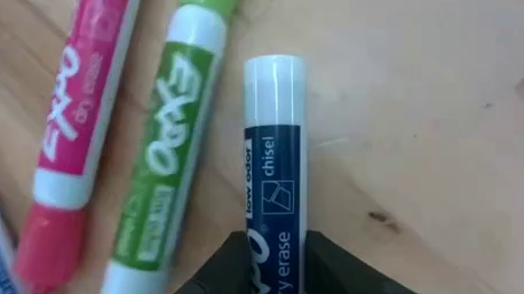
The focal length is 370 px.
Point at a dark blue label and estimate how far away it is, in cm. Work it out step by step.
Position in the image: (270, 140)
Edge pixels: (251, 245), (299, 245)
Apparent size = 299 - 251 = 48 px
Actual size: about 1.3 cm
Distance = focal length * actual size / apparent size = 370 * 1.3 / 48 = 10.0 cm
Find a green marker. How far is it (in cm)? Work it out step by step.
Position in the image: (145, 240)
Edge pixels: (142, 139), (197, 153)
Apparent size = sqrt((197 - 142)^2 + (153 - 139)^2) = 57 px
Actual size: about 1.6 cm
Distance = focal length * actual size / apparent size = 370 * 1.6 / 57 = 10.4 cm
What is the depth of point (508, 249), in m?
0.11
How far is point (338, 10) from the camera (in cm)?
11.2
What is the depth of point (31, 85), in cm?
12.7
